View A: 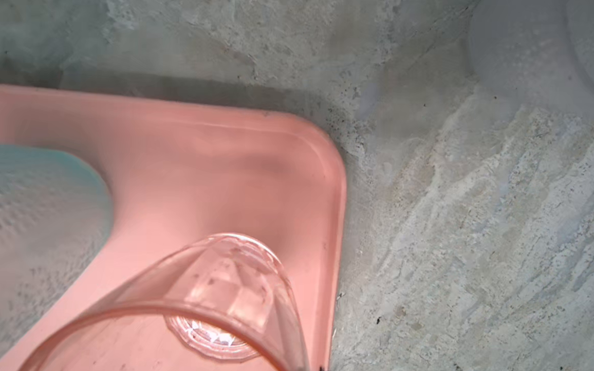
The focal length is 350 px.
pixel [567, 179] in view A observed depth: 0.191 meters.
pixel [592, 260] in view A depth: 0.201 meters.
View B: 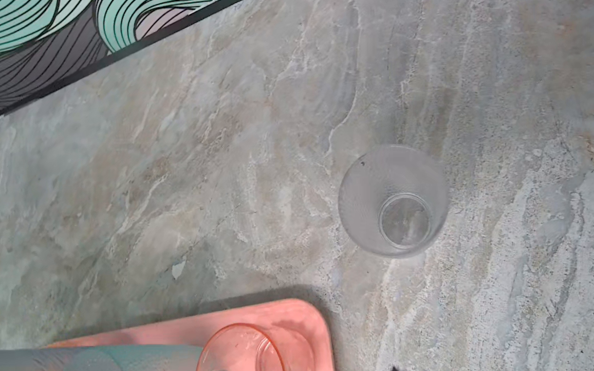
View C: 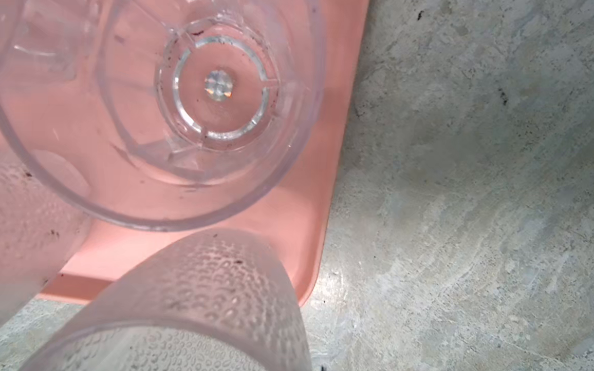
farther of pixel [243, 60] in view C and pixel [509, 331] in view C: Pixel [509, 331] in view C.
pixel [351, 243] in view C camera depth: 0.194 meters.
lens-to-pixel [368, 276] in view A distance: 0.195 meters.
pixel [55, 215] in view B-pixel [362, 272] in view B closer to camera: Pixel [362, 272] in view B.
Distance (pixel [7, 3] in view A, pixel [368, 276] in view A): 0.218 meters.
